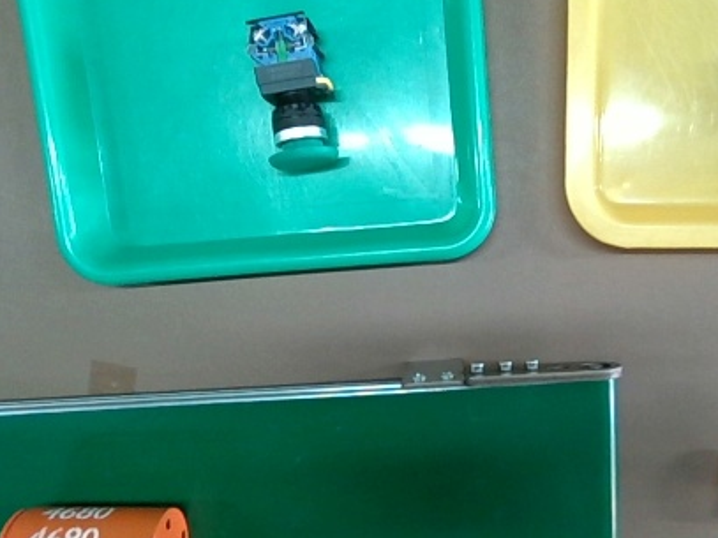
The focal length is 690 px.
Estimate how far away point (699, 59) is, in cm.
39.0
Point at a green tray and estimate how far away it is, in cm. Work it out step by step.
Position in the image: (154, 113)
Opposite edges: (36, 104), (485, 75)
Span in the image = √((485 − 36)² + (104 − 75)²) = 450 px
Physical span ≈ 25.1 cm
Distance = focal length × physical span / span in the image = 690 × 25.1 / 450 = 38.5 cm
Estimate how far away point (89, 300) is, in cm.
42.1
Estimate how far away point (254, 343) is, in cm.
42.4
